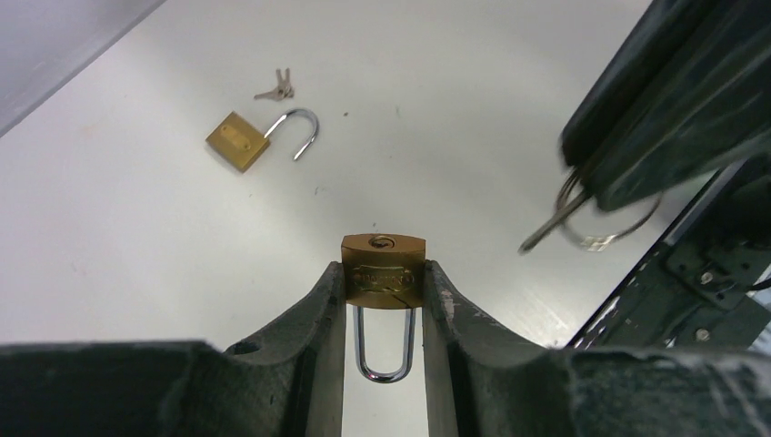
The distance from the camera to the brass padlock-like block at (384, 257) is 13.6 centimetres.
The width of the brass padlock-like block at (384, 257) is 2.8 centimetres.
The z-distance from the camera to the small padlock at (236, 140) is 47.5 centimetres.
